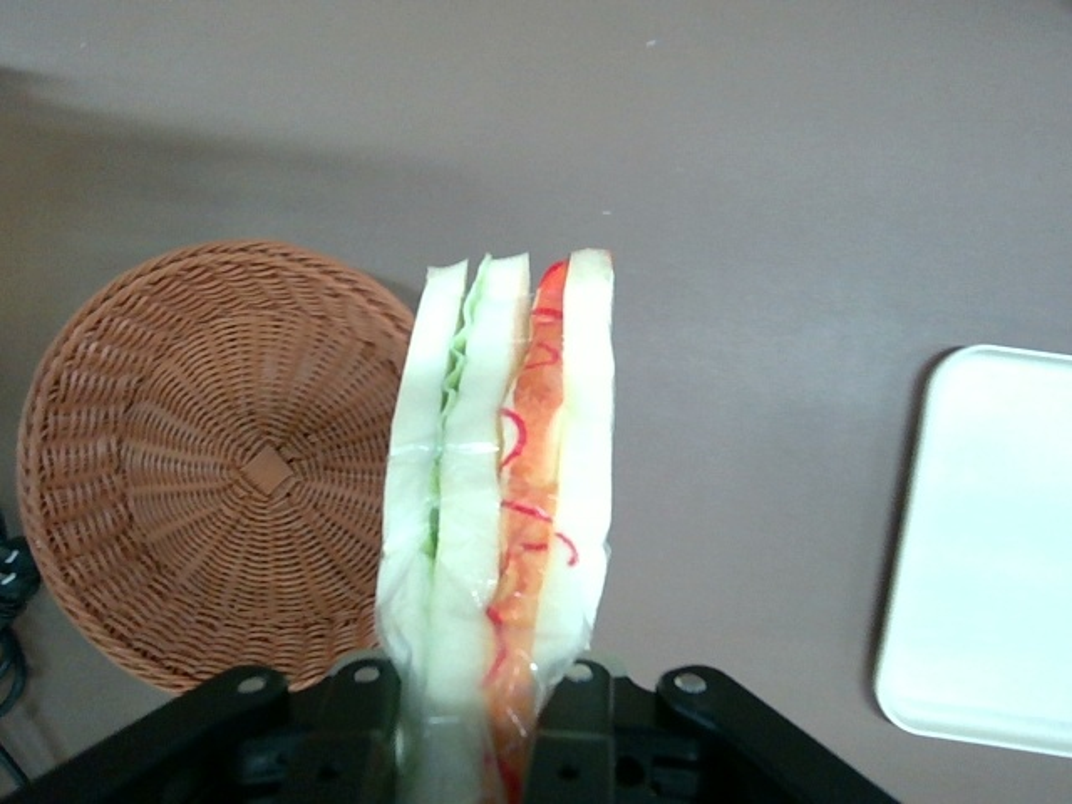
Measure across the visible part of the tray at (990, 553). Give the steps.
Physical size ≈ 27.0 cm
Opposite edges: (971, 345), (971, 742)
Size in pixels = 742 − 345 = 397 px
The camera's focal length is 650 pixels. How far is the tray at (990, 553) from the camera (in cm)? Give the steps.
Depth = focal length × physical size ÷ size in pixels = 650 × 27.0 ÷ 397 = 44.2 cm
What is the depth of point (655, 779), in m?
0.105
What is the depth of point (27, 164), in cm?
44.6
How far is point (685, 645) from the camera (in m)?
0.450
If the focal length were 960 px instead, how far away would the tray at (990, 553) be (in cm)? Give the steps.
Depth = focal length × physical size ÷ size in pixels = 960 × 27.0 ÷ 397 = 65.3 cm
